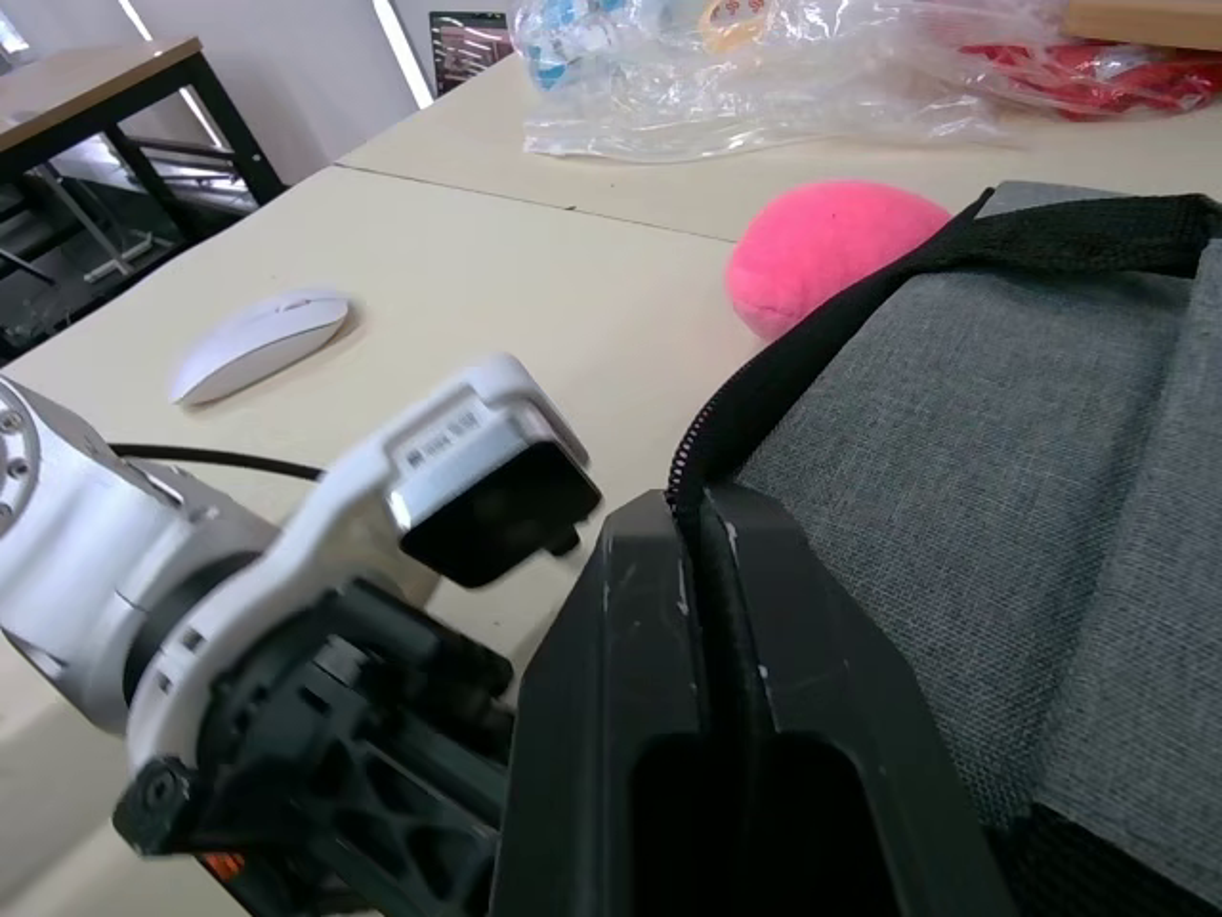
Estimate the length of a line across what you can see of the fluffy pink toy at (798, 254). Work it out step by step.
Real size ~ 7.1 cm
Edges: (732, 297), (897, 190)
Apparent size = sqrt((897 - 732)**2 + (297 - 190)**2) = 197 px
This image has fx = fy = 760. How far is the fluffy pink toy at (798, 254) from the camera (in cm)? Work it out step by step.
Depth = focal length * real size / apparent size = 760 * 7.1 / 197 = 27.4 cm
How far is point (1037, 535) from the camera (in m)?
0.10
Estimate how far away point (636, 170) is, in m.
0.47
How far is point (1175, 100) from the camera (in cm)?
34.5
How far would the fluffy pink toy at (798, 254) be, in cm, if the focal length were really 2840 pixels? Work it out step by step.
Depth = focal length * real size / apparent size = 2840 * 7.1 / 197 = 102.4 cm
